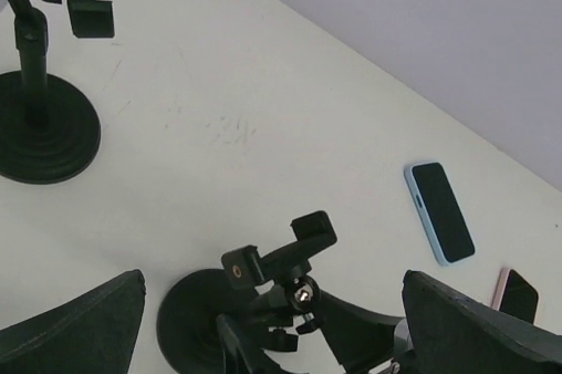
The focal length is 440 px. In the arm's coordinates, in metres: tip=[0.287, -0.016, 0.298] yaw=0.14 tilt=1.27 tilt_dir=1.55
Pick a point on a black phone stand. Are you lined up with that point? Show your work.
Black phone stand: pixel (33, 126)
Where the gripper would land if lowered vertically: (135, 346)
Offset right in the picture ≈ -0.113 m
Offset up in the picture ≈ 0.189 m
Picture right, in the arm's axes = (cos(yaw), sin(yaw)) = (cos(0.14), sin(0.14)) = (0.990, 0.140)
Picture up, in the arm's axes = (-sin(yaw), cos(yaw)) = (-0.140, 0.990)
Move = offset right * picture right + offset up * picture up = -0.113 * (0.990, 0.140) + 0.189 * (-0.140, 0.990) = (-0.138, 0.171) m
Target = tip + move = (0.287, -0.016) + (-0.138, 0.171) = (0.149, 0.155) m
Length of the move = sqrt((-0.138)^2 + 0.171^2) = 0.220 m
Lined up (within 0.02 m)? 0.220 >= 0.02, so no
